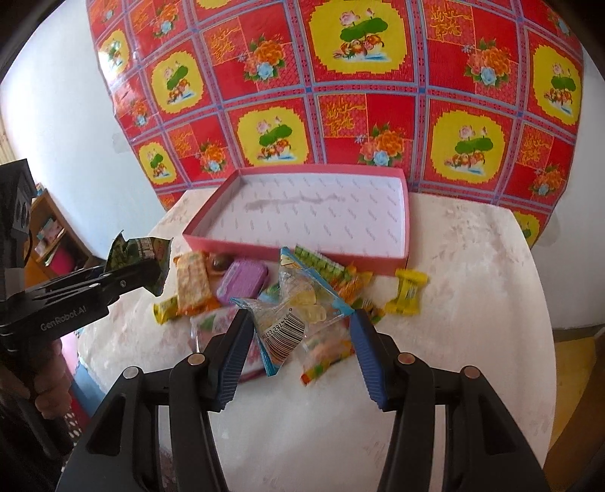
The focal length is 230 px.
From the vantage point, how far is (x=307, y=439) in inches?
5.40

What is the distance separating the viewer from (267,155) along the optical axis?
35.3 cm

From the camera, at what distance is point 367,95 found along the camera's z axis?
0.238 m

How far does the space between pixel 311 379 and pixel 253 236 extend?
19.7 cm

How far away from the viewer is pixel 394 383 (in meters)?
0.065

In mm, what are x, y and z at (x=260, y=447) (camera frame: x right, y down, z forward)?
(-34, 155, 136)

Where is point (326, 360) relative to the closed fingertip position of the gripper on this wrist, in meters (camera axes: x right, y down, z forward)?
(0.017, 0.047, 0.041)

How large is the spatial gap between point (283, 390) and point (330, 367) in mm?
44

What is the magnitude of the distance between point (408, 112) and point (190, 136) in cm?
36.0

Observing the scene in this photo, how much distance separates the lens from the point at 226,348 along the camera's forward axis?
82 mm

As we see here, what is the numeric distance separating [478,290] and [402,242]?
10.5 centimetres

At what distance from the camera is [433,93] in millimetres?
203

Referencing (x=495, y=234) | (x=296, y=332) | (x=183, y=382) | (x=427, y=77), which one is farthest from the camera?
(x=495, y=234)

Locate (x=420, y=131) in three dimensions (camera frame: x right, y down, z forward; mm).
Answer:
(156, -162, 250)

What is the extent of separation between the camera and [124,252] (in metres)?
0.148

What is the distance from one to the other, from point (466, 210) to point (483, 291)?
0.454ft

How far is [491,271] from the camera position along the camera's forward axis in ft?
0.640

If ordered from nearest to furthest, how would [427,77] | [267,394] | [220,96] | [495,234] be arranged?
1. [267,394]
2. [427,77]
3. [495,234]
4. [220,96]

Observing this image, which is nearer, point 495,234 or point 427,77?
point 427,77

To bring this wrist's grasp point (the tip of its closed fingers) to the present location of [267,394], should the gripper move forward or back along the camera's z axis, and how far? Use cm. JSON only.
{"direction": "forward", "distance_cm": 3.9}

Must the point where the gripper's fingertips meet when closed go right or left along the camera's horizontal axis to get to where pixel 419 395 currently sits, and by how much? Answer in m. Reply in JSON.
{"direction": "right", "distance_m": 0.034}

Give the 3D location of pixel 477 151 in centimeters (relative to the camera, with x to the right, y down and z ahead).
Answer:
(24.1, -14.1, 23.2)

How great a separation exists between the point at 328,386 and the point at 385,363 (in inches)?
4.53

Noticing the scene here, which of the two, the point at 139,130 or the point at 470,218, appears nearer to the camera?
the point at 470,218

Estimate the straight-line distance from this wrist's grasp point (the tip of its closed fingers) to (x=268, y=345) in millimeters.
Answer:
27

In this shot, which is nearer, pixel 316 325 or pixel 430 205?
pixel 316 325

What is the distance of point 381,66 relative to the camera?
0.201 m
